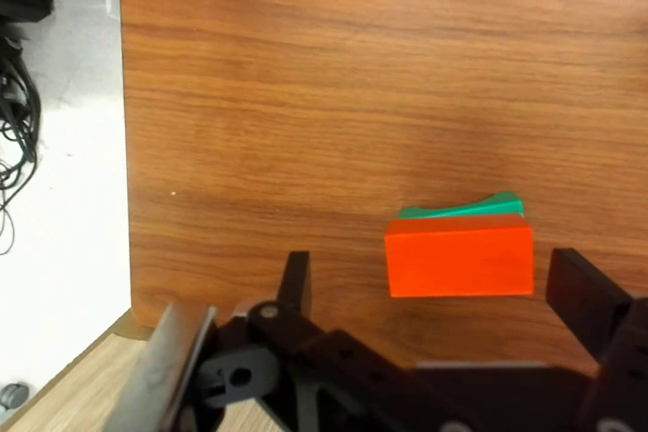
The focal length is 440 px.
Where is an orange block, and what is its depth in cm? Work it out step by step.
Position in the image: (461, 264)
Endpoints: (387, 258), (532, 253)
Size in the image = √((532 − 387)² + (258 − 253)²) = 145 px
Physical size ≈ 6.2 cm
Depth = focal length × physical size ÷ size in the image = 440 × 6.2 ÷ 145 = 18.8 cm
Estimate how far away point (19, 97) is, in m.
1.18
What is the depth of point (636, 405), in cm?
7.4
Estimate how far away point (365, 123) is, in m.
0.25
